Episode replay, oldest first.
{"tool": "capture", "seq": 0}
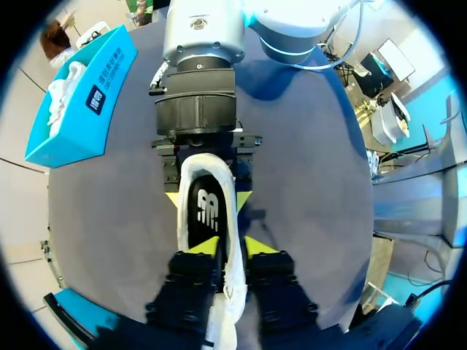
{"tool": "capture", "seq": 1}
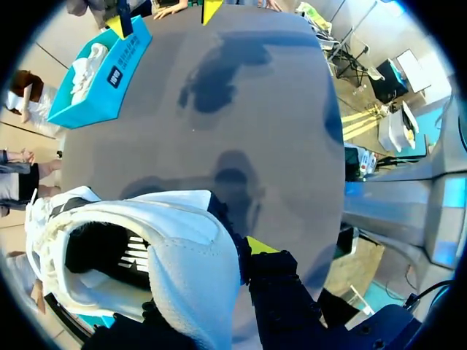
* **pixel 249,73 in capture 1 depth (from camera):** 34.2 cm
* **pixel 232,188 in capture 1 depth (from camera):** 33.0 cm
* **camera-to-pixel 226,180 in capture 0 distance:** 15.4 cm
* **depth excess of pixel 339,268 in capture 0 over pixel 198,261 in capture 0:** 16.5 cm
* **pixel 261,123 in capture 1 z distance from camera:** 33.7 cm
